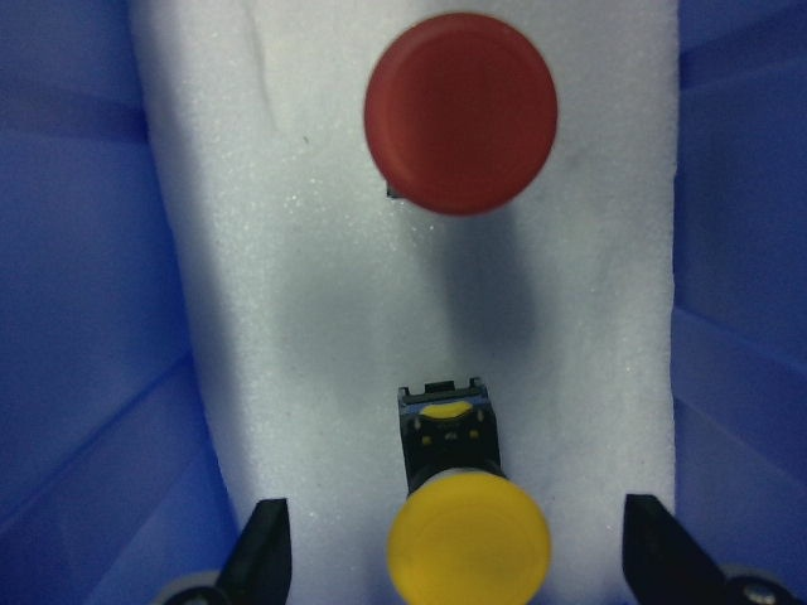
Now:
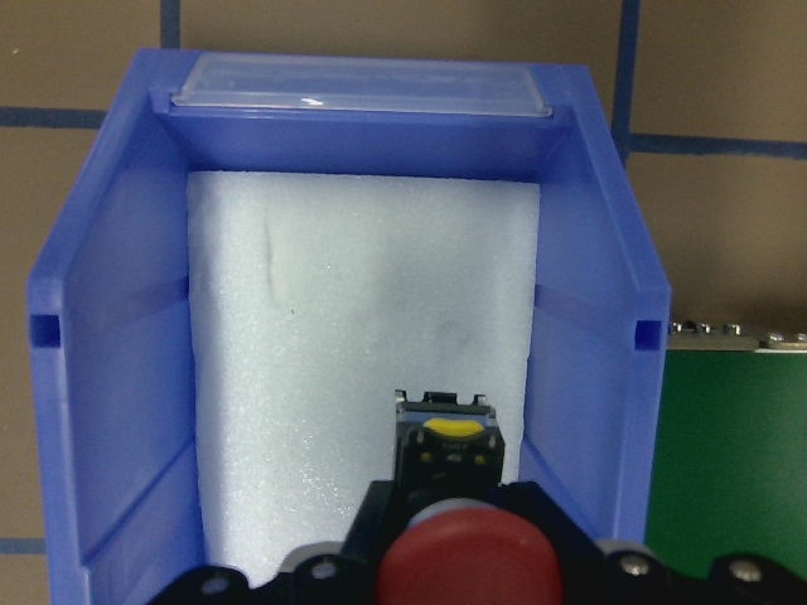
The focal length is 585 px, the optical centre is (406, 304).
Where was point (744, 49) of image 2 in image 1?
out of view
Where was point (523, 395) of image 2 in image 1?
[671, 234]
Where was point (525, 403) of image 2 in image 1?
[673, 248]
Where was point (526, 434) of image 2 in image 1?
[679, 295]
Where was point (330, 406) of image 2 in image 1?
[382, 283]
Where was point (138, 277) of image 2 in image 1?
[32, 61]
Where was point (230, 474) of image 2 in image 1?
[248, 399]
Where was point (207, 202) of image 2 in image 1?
out of view
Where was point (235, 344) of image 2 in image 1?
[227, 203]
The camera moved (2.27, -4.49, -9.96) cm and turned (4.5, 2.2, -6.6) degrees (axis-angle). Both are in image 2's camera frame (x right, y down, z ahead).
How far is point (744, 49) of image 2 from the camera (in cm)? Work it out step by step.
Same point in image 1: out of view, so can't triangulate
Estimated depth: about 31.8 cm
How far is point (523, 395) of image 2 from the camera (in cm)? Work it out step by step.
Same point in image 1: (671, 234)
Lens distortion: small
Corrected for the turn = (671, 234) rotated by (-4.5, -2.2, 6.6) degrees = (647, 310)
Shift in x = 647 - 523 = 124 px
Pixels from centre = 647 - 406 = 241 px
Depth = (focal length * move right - pixels from centre * move ahead) / shift = (585 * 2.27 - 241 * (-9.96)) / 124 = (1327.95 - (-2400.36)) / 124 = 3728.31 / 124 = 30.1 cm
